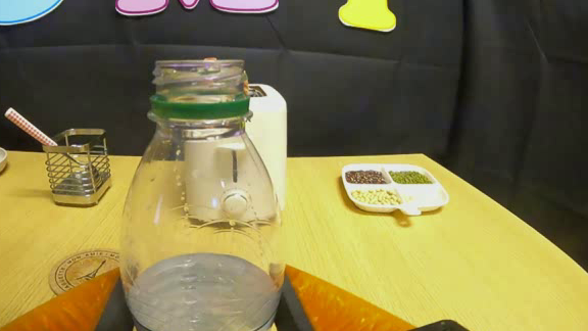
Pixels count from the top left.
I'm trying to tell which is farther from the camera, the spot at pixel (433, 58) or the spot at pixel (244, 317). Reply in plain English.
Comparing the spot at pixel (244, 317) and the spot at pixel (433, 58), the more distant object is the spot at pixel (433, 58).
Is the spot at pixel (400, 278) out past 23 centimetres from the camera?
Yep
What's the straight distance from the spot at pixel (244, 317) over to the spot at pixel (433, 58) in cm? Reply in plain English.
In the real scene, the spot at pixel (244, 317) and the spot at pixel (433, 58) are separated by 80.1 centimetres, point to point.
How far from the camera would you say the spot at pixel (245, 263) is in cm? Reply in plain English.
From the viewpoint of this photo, the spot at pixel (245, 263) is 10.3 centimetres away.
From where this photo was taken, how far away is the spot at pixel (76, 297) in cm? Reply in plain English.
The picture puts the spot at pixel (76, 297) at a depth of 10.0 centimetres.
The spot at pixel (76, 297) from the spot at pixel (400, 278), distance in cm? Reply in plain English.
The real-world distance between the spot at pixel (76, 297) and the spot at pixel (400, 278) is approximately 28.0 centimetres.
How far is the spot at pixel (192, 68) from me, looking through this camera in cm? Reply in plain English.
The spot at pixel (192, 68) is at a depth of 8.9 centimetres.
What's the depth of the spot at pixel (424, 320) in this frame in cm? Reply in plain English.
Relative to the camera, the spot at pixel (424, 320) sits at a depth of 23.9 centimetres.
